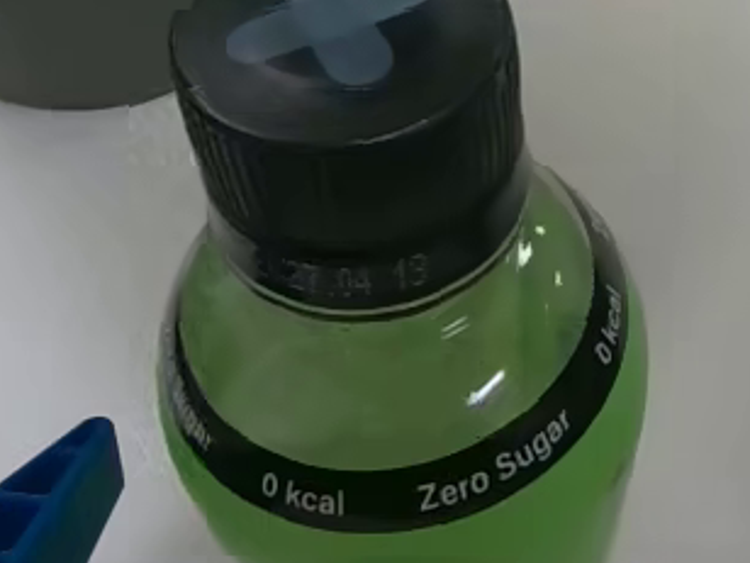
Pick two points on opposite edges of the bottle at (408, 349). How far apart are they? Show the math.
Actual size ≈ 5.8 cm
Edge pixels: (162, 340), (646, 358)
Size in the image = √((646 − 162)² + (358 − 340)²) = 484 px
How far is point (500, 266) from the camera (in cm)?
9.6
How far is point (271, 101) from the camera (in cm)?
7.7
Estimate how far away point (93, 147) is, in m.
0.353
